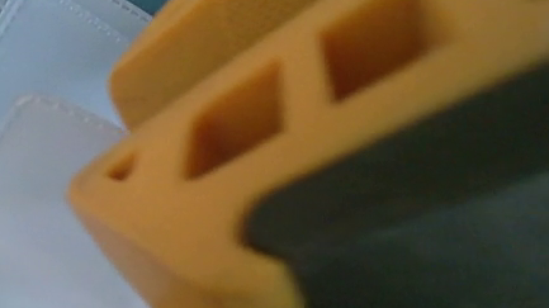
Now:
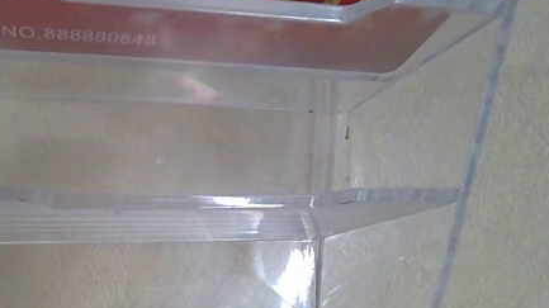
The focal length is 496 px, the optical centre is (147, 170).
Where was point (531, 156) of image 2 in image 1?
out of view
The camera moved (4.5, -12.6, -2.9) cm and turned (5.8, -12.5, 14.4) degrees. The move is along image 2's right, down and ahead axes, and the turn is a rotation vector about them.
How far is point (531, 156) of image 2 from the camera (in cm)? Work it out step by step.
Match in image 1: out of view, so can't triangulate
Depth ≈ 15.6 cm
